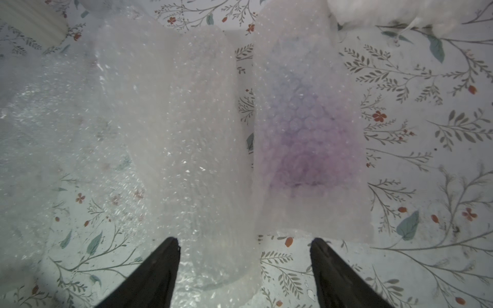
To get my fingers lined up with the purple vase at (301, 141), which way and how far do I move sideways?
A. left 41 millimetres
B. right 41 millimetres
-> B.
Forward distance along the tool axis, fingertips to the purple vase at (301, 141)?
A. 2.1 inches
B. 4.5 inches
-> A.
